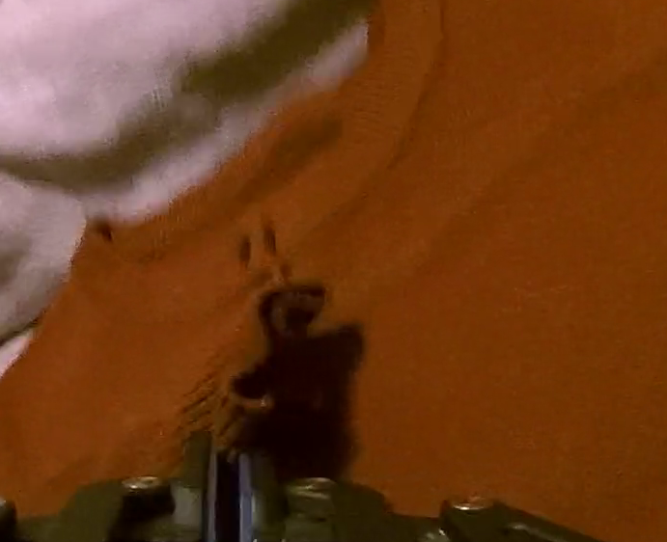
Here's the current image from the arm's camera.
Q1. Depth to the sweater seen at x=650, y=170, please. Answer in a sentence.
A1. The sweater seen at x=650, y=170 is at a depth of 15.7 centimeters.

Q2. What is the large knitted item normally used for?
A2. It is worn on the upper body to keep warm.

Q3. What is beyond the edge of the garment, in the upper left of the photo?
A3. Pale, crumpled fabric

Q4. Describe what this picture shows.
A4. A dark gripper at the bottom edge is over an orange-brown knitted garment with holes in it, with pale, crumpled fabric at the upper left.

